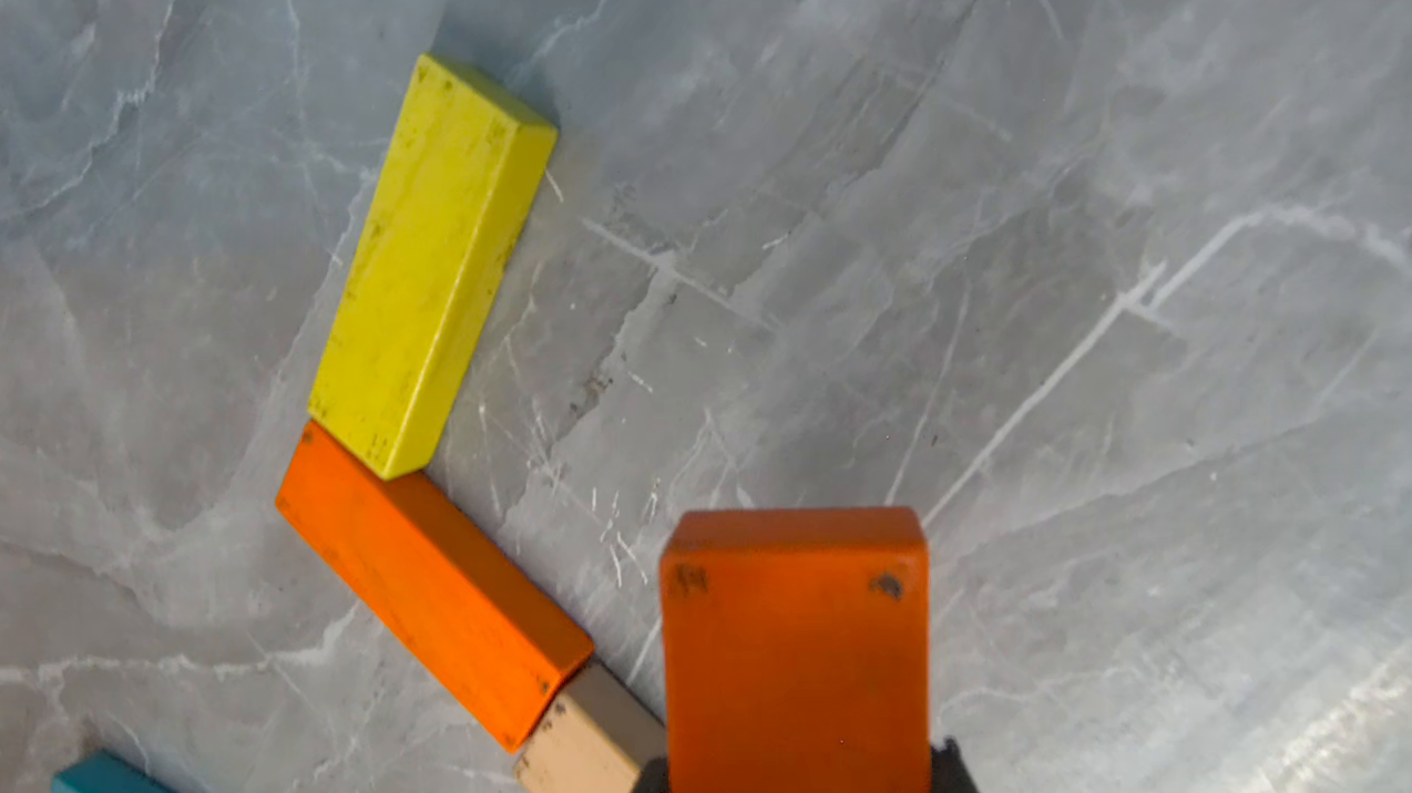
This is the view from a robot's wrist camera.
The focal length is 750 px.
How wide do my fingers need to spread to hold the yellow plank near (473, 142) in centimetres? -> 3.2 cm
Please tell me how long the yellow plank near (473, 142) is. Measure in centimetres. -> 9.1 cm
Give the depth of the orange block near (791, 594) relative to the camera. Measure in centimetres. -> 8.3 cm
